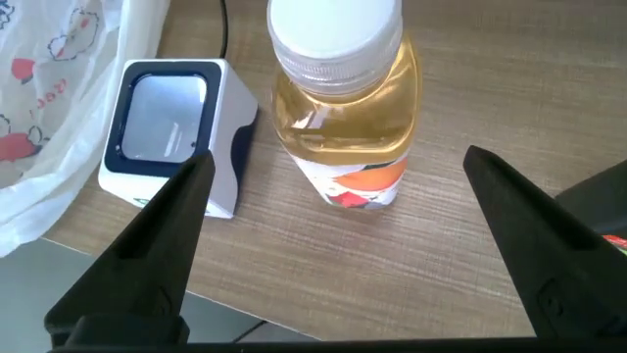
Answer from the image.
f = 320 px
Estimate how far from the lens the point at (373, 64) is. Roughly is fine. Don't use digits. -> Nine centimetres.
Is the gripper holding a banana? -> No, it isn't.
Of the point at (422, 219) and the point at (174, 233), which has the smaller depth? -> The point at (174, 233).
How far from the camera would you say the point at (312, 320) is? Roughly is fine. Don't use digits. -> Twenty-three centimetres.
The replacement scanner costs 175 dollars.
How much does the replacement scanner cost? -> 175 dollars
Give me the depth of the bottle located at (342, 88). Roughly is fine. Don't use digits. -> Ten centimetres.
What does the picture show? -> Two black gripper jaws reach over a wood-look surface holding a bottle of golden liquid, a small white device with a dark-framed panel, and a printed plastic bag.
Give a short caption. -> A gripper approaches items on a wooden tabletop.
